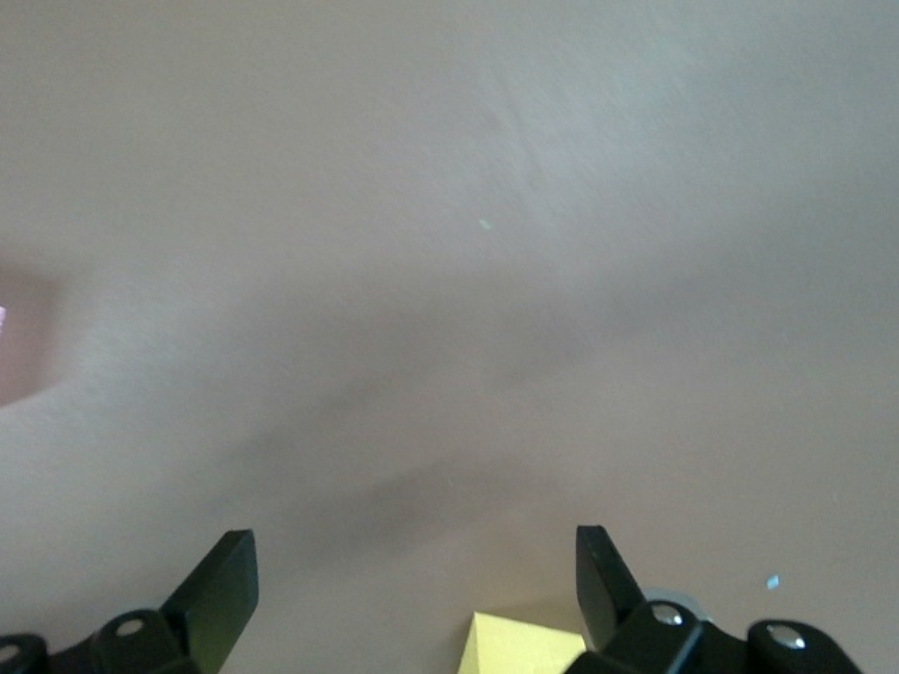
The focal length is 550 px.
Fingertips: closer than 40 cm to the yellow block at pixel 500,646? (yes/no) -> yes
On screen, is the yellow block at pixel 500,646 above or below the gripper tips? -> below
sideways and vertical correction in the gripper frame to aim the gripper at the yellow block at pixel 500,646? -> right by 3.6 cm / down by 10.8 cm
